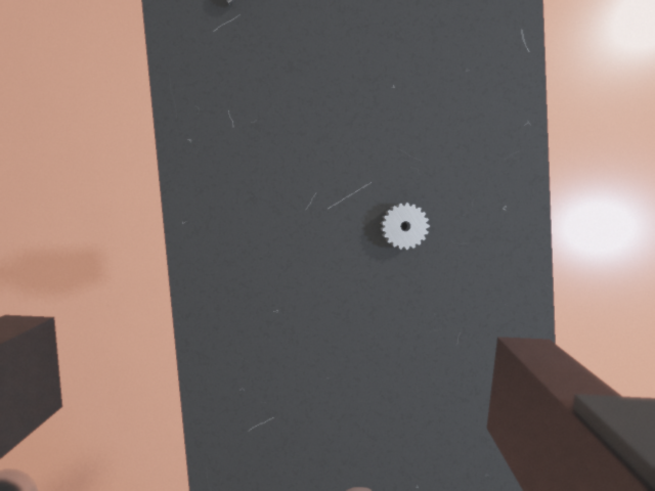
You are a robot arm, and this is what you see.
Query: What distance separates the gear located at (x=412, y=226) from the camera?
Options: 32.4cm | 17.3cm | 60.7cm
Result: 32.4cm
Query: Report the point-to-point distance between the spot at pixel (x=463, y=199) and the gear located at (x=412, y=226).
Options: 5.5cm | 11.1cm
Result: 5.5cm
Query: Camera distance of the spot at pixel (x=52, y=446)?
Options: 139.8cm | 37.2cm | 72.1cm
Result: 37.2cm
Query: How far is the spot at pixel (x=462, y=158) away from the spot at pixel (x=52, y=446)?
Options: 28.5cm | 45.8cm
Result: 45.8cm
